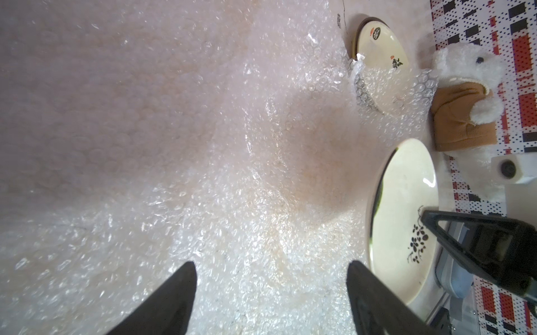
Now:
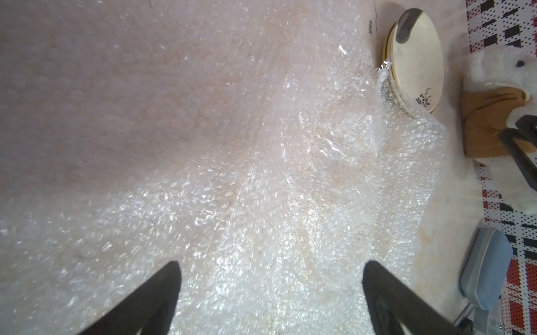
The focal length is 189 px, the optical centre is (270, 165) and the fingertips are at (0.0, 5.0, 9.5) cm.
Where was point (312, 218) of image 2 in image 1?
[282, 216]
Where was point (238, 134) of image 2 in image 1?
[193, 127]
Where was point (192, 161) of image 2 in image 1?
[135, 158]
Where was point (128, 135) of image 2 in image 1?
[48, 127]
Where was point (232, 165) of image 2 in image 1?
[186, 161]
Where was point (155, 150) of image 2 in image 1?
[86, 146]
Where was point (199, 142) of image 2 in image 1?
[145, 136]
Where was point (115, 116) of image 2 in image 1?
[30, 105]
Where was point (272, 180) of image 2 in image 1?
[234, 176]
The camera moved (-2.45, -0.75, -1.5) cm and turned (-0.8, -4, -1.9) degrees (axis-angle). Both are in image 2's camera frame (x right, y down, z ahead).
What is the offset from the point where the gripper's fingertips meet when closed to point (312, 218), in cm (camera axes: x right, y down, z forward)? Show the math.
Match in image 1: (282, 216)
Lens distortion: small
Corrected for the turn = (282, 216) rotated by (0.8, 4, 1.9) degrees = (294, 214)
Disparity in x = 294 - 312 = -18 px
Pixels from centre = 294 - 270 = 24 px
Depth = (focal length * move right - pixels from centre * move ahead) / disparity = (189 * (-2.45) - 24 * (-1.5)) / (-18) = (-463.05 - (-36)) / (-18) = -427.05 / (-18) = 23.7 cm
Right of the camera ~ 5.3 cm
Down from the camera ~ 6.2 cm
From the fingertips = (right, down, depth) - fingertips = (5.3, 6.2, 23.7) - (0.0, 5.0, 9.5) = (5.3, 1.2, 14.2) cm
Between the fingers? no
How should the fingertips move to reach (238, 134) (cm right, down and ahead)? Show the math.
Match in image 1: (193, 127)
Lens distortion: small
Corrected for the turn = (193, 127) rotated by (0.8, 4, 1.9) degrees = (209, 123)
Disparity in x = 209 - 238 = -29 px
Pixels from centre = 209 - 270 = -61 px
Depth = (focal length * move right - pixels from centre * move ahead) / disparity = (189 * (-2.45) - (-61) * (-1.5)) / (-29) = (-463.05 - 91.5) / (-29) = -554.55 / (-29) = 19.1 cm
Right of the camera = (x - centre x) * depth / focal length = (238 - 270) * 19.1 / 189 = -3.2 cm
Down from the camera = (y - centre y) * depth / focal length = (134 - 165) * 19.1 / 189 = -3.1 cm
From the fingertips = (right, down, depth) - fingertips = (-3.2, -3.1, 19.1) - (0.0, 5.0, 9.5) = (-3.2, -8.1, 9.6) cm
Between the fingers? no
